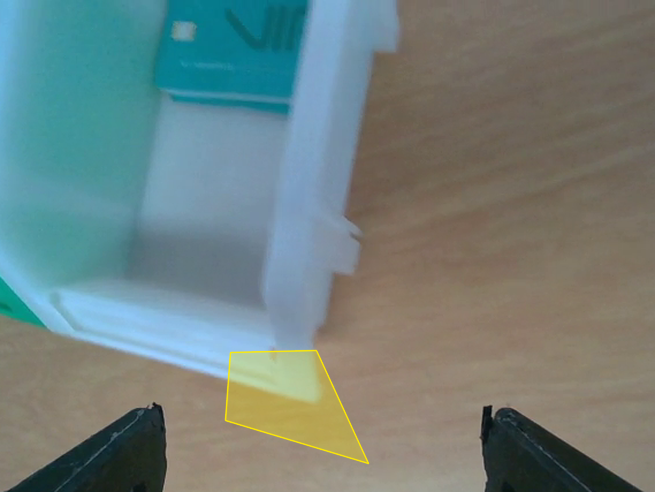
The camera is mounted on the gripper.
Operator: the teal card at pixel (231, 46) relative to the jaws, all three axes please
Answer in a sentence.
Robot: The gripper-frame move from the fingertips to the teal card at pixel (231, 46) is 0.041 metres to the left, 0.075 metres up and 0.150 metres forward.
